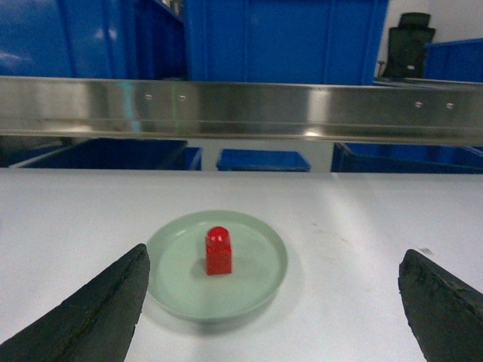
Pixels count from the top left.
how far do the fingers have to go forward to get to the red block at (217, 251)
~180 mm
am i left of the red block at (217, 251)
nope
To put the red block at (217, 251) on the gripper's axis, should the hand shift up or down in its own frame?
down
